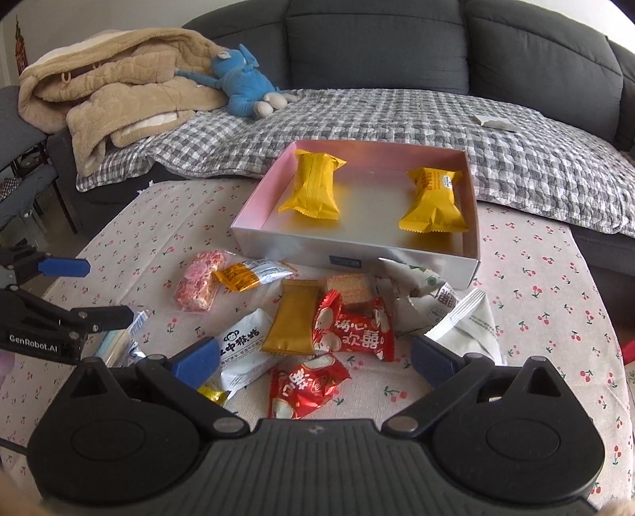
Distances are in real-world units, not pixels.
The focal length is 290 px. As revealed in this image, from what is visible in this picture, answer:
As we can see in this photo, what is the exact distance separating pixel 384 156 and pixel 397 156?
0.02 meters

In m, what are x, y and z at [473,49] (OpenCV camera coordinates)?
(0.479, -0.663, 0.604)

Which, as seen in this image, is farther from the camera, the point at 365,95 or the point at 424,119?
the point at 365,95

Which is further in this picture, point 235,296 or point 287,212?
point 287,212

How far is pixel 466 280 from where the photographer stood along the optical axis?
0.25m

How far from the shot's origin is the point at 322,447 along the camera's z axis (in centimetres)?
5.0

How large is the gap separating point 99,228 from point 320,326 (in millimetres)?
996

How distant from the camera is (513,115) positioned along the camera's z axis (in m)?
0.53

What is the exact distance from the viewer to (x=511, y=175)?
34.2cm

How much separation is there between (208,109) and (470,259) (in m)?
0.82

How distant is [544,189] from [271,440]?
1.532ft

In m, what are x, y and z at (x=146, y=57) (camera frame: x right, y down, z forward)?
(-0.523, -0.661, 0.628)

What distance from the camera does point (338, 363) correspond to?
19.3cm

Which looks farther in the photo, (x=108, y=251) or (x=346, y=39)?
(x=346, y=39)

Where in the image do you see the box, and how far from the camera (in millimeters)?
[357,254], 269 millimeters

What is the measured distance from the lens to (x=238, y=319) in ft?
0.89

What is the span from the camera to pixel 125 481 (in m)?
0.03

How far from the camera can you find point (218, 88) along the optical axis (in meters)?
0.74
